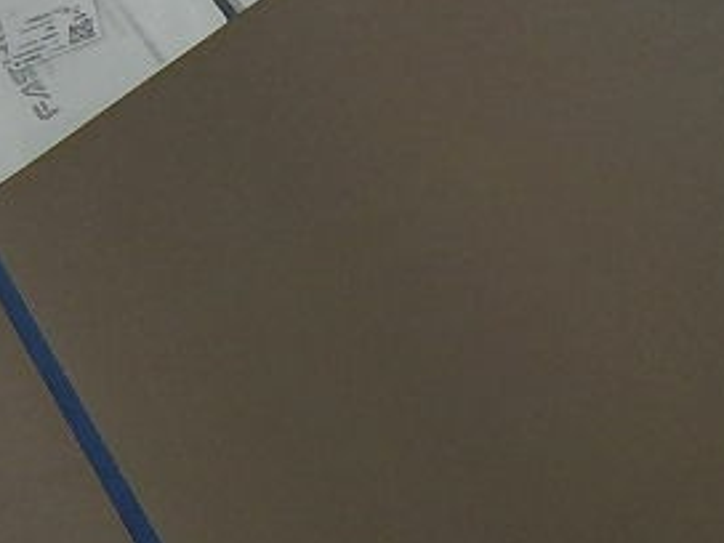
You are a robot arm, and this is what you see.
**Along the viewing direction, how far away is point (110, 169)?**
Approx. 633mm.

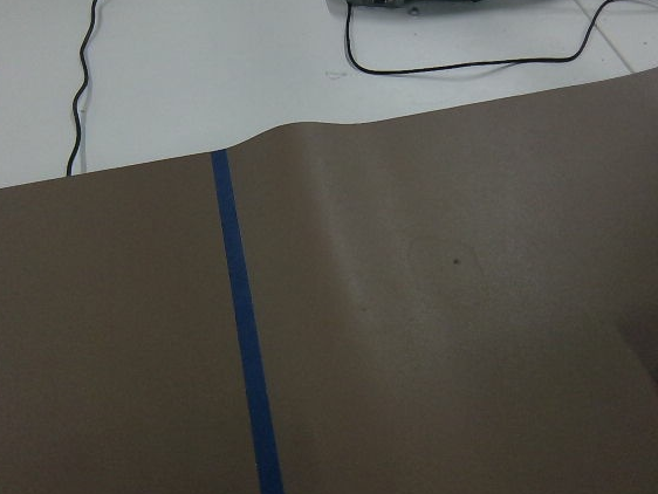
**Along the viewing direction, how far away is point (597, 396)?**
Approx. 261mm.

